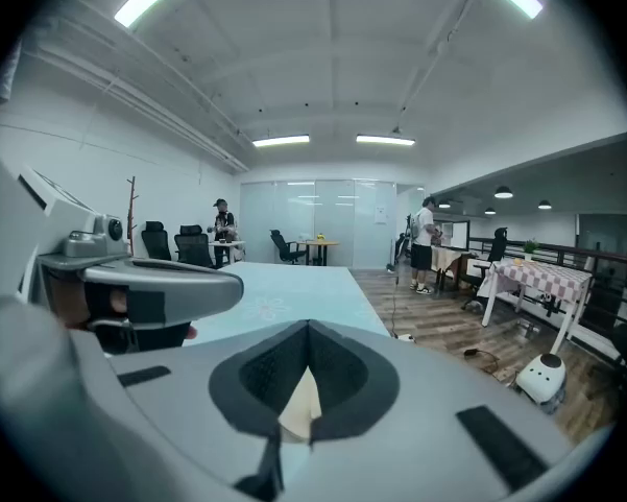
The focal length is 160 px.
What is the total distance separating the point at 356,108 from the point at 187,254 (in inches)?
159.81

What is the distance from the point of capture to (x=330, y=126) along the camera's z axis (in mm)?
3124

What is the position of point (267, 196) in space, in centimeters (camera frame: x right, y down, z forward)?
(-121.5, -144.0, 393.4)

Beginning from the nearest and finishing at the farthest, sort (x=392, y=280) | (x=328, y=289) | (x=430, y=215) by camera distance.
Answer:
(x=328, y=289)
(x=430, y=215)
(x=392, y=280)

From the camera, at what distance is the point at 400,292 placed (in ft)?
7.772

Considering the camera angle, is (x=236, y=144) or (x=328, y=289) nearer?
(x=328, y=289)

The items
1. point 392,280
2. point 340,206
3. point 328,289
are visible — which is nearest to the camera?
point 328,289

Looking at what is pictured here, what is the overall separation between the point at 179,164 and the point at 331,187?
340.0cm

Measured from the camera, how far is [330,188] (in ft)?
12.423

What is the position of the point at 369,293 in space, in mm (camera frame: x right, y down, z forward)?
(888, 677, 2375)

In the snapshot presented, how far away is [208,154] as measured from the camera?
112.50 inches

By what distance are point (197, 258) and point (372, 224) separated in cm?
374.7

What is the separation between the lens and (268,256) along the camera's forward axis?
408.0 cm

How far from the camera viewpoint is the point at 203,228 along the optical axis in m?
3.043

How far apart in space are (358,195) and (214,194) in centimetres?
354.7

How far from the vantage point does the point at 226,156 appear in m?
2.847

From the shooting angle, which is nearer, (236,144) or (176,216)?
(176,216)

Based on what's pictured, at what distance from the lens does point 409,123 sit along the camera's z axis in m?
2.543

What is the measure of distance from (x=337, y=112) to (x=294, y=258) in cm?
328.6

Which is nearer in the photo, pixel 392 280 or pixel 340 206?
pixel 392 280

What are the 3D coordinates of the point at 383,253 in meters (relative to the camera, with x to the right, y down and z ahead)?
(1.799, 0.060, 3.874)

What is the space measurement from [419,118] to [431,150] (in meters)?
1.183

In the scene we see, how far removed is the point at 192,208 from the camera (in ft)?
8.821
